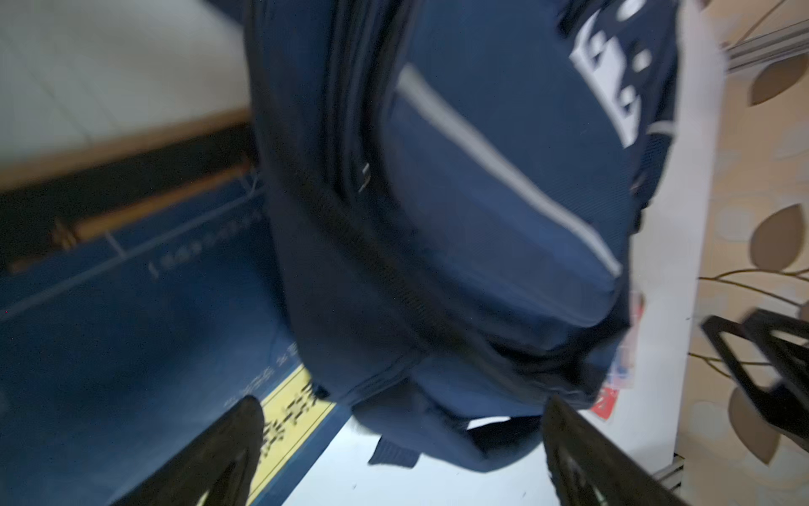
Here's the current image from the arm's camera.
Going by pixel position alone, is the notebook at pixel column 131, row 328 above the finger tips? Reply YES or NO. YES
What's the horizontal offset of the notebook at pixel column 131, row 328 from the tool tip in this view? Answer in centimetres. left by 9.8 centimetres
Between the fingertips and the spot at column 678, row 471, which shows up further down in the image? the spot at column 678, row 471
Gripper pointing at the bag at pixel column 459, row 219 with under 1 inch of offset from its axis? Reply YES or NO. NO
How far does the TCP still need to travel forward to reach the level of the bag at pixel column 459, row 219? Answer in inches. approximately 2.7 inches
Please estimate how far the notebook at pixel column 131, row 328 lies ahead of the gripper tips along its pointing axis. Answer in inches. approximately 0.8 inches
